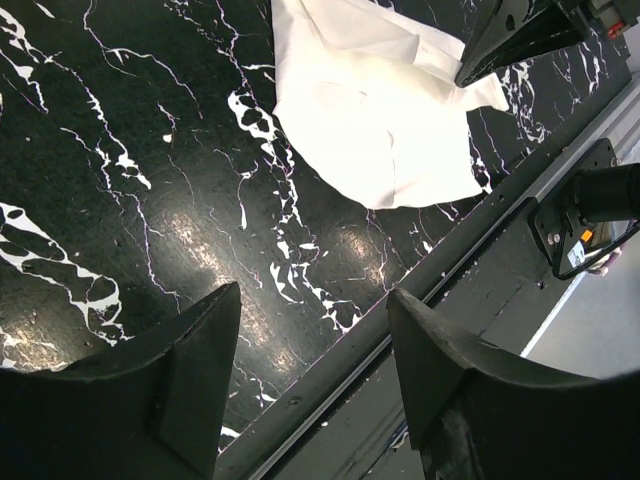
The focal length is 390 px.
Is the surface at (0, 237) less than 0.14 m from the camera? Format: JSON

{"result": false}

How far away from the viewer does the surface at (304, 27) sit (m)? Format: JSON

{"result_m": 0.303}

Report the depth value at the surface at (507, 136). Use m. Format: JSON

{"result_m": 0.422}

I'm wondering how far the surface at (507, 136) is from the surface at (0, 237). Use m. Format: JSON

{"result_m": 0.448}

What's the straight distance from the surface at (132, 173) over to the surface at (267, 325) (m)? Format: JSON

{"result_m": 0.138}

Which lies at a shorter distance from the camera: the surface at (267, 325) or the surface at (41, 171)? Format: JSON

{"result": "surface at (41, 171)"}

